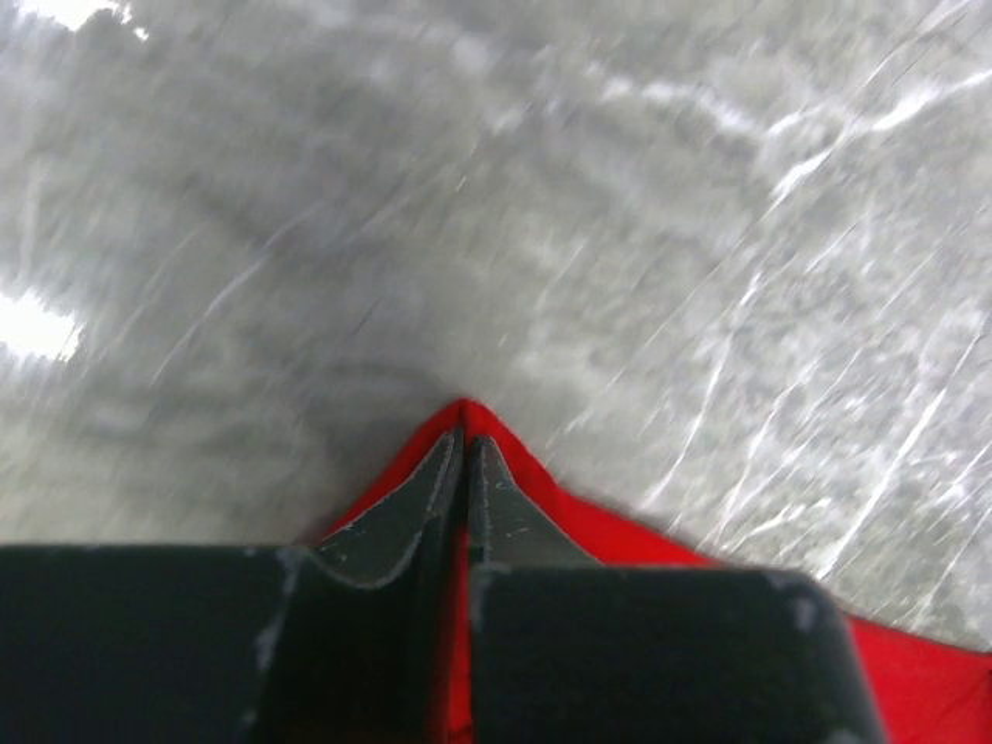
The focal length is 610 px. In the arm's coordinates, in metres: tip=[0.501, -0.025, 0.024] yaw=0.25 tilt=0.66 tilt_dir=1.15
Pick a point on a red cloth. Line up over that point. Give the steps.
Red cloth: at (636, 543)
Going straight down, the gripper lands at: (457, 434)
Error right in the picture ≈ 0.063 m
Error up in the picture ≈ -0.053 m
Picture right, in the arm's axes = (cos(yaw), sin(yaw)) = (cos(0.25), sin(0.25)) = (0.969, 0.247)
Picture up, in the arm's axes = (-sin(yaw), cos(yaw)) = (-0.247, 0.969)
Move = error right · picture right + error up · picture up = 0.063 · (0.969, 0.247) + (-0.053) · (-0.247, 0.969) = (0.074, -0.036) m
Target = tip + move = (0.501, -0.025) + (0.074, -0.036) = (0.575, -0.061) m
Length of the move = √(0.074² + (-0.036)²) = 0.082 m
Lined up before the move (within 0.02 m)? 0.082 ≥ 0.02, so no
